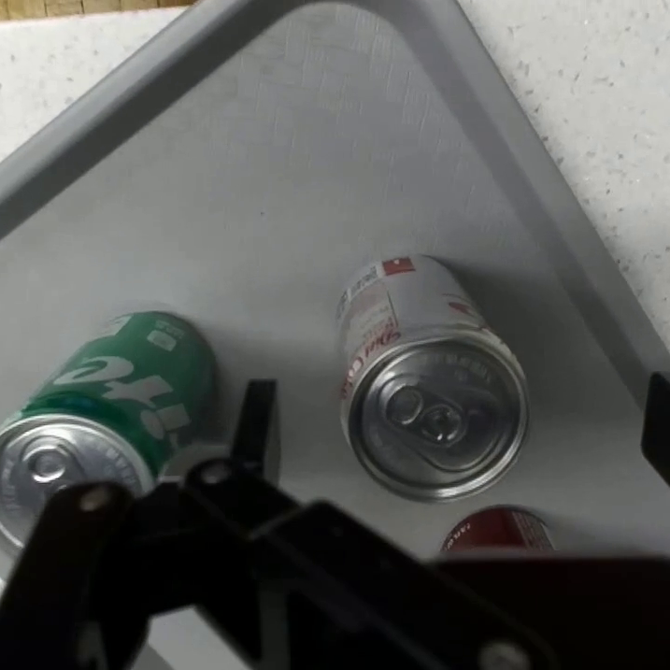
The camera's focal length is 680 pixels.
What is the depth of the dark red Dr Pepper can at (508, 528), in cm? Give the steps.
Physical size ~ 4.2 cm
Endpoints: (452, 529), (545, 528)
Size in the image = sqrt((545 - 452)**2 + (529 - 528)**2) = 93 px
Distance = focal length * physical size / size in the image = 680 * 4.2 / 93 = 30.7 cm
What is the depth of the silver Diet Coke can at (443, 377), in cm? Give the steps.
Physical size ~ 5.2 cm
Endpoints: (343, 381), (523, 375)
Size in the image = sqrt((523 - 343)**2 + (381 - 375)**2) = 180 px
Distance = focal length * physical size / size in the image = 680 * 5.2 / 180 = 19.6 cm
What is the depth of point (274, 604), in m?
0.094
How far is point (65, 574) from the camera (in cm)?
8.9
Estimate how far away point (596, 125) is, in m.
0.277
